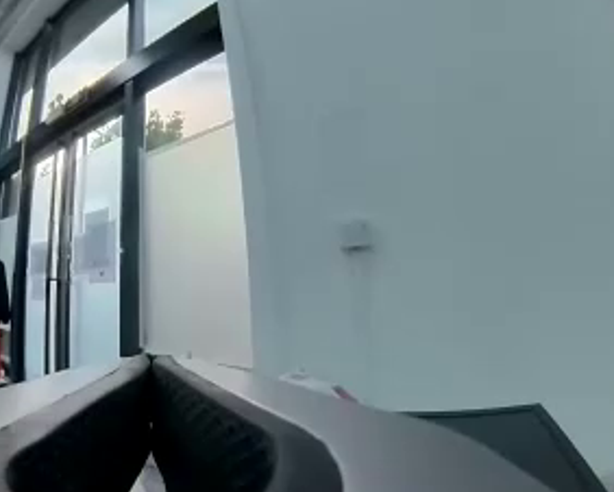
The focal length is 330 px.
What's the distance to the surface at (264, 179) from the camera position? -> Looking through the camera, the surface at (264, 179) is about 1.21 m away.
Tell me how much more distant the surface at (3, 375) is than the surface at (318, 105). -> The depth of the surface at (3, 375) exceeds that of the surface at (318, 105) by 0.84 m.
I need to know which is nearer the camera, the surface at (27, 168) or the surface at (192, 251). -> When the surface at (27, 168) and the surface at (192, 251) are compared by distance to the camera, the closer is the surface at (192, 251).
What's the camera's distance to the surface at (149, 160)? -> In camera coordinates, the surface at (149, 160) has a depth of 1.90 m.
